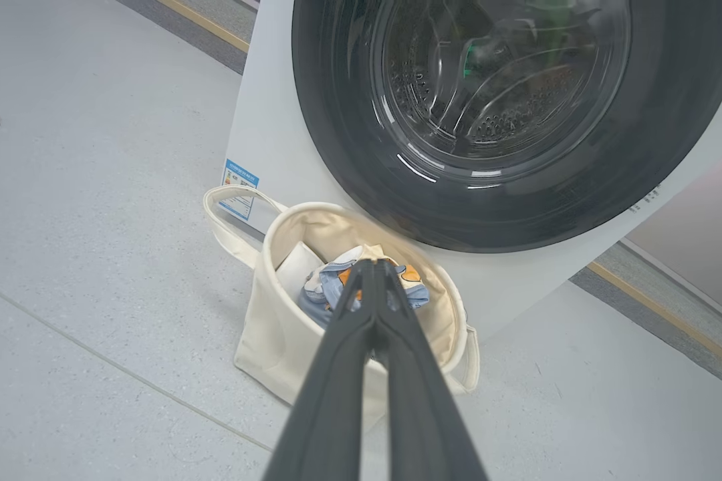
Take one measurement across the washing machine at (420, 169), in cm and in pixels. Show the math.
Actual size ~ 74.1 cm
Edges: (222, 169), (706, 169)
Size in pixels = 706 - 222 = 484 px
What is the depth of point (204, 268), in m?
0.60
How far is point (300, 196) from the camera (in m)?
0.60
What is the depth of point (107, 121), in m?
0.76
